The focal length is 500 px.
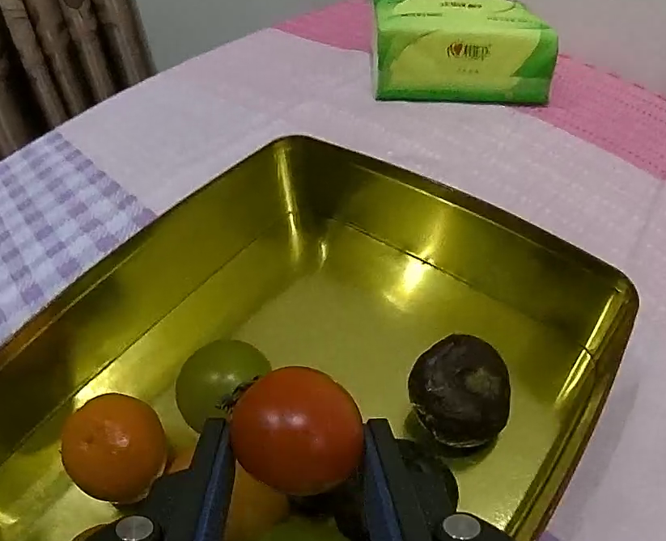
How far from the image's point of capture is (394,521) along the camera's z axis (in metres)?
0.08

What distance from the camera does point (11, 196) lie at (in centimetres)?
31.5

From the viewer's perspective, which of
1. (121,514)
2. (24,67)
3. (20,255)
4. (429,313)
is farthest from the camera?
(24,67)

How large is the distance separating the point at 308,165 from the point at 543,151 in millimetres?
164

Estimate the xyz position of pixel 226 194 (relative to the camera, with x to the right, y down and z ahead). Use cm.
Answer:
(-4.8, -3.5, 22.1)

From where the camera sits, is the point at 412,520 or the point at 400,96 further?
the point at 400,96

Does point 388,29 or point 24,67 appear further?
point 24,67

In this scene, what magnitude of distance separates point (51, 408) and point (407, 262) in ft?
0.57

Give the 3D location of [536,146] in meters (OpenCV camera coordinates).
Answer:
(0.134, -0.083, 0.304)

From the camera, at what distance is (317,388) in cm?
11.1

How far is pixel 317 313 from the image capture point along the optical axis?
8.54 inches

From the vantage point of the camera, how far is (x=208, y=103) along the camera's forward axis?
0.37m

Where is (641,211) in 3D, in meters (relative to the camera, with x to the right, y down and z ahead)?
(0.185, -0.038, 0.257)

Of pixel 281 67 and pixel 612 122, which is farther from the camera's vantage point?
pixel 281 67

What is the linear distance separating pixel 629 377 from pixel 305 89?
0.995ft

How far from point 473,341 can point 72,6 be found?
1.07 metres

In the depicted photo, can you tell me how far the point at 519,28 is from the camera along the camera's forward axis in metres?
0.30

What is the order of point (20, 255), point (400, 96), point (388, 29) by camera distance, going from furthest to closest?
1. point (400, 96)
2. point (388, 29)
3. point (20, 255)

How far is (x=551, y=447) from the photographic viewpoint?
0.543 ft

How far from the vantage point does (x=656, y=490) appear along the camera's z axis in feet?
0.49

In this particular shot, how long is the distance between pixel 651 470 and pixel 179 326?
21.1 cm

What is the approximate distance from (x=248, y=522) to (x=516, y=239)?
0.463 feet

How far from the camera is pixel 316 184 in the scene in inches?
9.64
